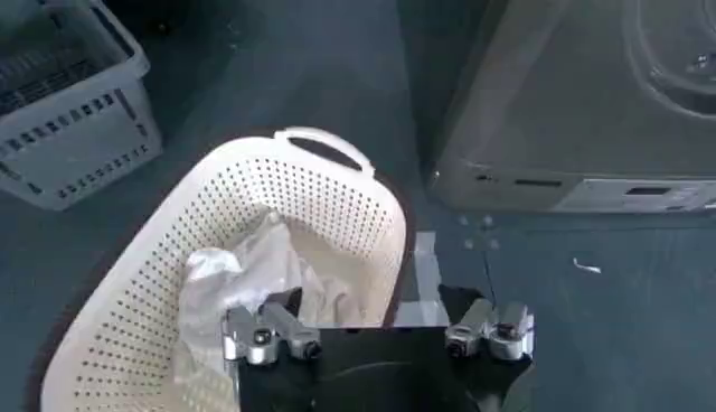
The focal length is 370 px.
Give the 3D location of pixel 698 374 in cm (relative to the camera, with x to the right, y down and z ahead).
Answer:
(52.1, 25.5, 56.0)

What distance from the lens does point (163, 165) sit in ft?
2.344

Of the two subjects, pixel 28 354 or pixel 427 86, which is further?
pixel 427 86

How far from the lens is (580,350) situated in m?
0.572

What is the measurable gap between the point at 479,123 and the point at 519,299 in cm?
30.4

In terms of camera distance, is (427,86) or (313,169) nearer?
(313,169)

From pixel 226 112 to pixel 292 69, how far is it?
0.595 feet

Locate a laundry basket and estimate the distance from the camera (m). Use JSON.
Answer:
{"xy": [336, 212], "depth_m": 0.527}

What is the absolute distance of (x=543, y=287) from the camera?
0.618 metres

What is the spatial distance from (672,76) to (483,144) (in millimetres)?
220

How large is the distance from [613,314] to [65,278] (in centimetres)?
91.0

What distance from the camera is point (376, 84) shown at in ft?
2.696

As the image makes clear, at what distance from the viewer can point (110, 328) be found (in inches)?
15.36

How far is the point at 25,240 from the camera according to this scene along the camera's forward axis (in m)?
0.642

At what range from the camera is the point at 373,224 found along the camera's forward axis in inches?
19.82

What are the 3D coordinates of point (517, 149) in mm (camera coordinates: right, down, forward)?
(235, -82, 535)

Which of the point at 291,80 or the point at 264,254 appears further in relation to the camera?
the point at 291,80

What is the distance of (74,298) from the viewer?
351mm
